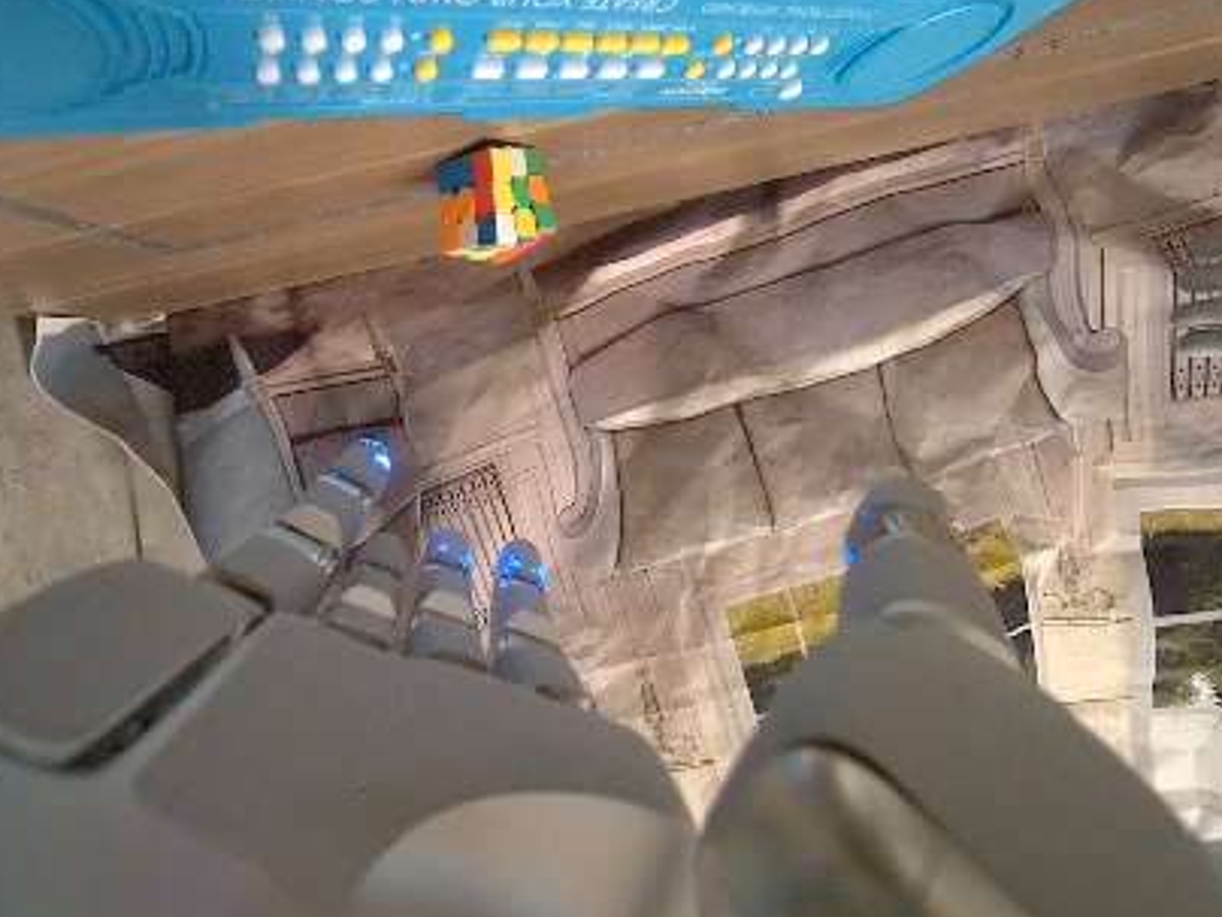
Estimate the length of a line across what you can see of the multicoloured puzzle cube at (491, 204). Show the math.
Real size ≈ 7.3 cm
Edge pixels: (444, 215), (547, 191)
Size in pixels = √((547 − 444)² + (215 − 191)²) = 106 px
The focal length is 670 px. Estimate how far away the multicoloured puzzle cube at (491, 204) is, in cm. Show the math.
Distance from the camera = focal length × real size ÷ size in pixels = 670 × 7.3 ÷ 106 = 46.1 cm
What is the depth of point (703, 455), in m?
0.81
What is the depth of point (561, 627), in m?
0.87
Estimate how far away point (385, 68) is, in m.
0.20
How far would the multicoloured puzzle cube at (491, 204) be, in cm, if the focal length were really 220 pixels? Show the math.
Distance from the camera = focal length × real size ÷ size in pixels = 220 × 7.3 ÷ 106 = 15.2 cm
